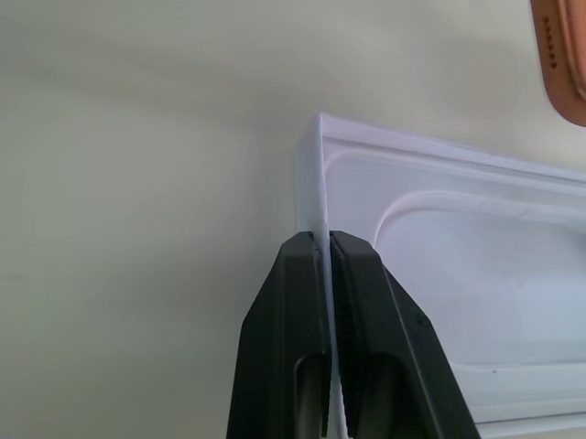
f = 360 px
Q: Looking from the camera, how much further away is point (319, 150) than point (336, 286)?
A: 0.8 inches
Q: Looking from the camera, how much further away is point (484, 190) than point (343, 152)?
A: 0.8 inches
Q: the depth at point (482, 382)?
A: 4.1 inches
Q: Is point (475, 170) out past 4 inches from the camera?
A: yep
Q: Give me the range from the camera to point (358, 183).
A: 4.5 inches
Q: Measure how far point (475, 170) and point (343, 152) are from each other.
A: 2.2 inches
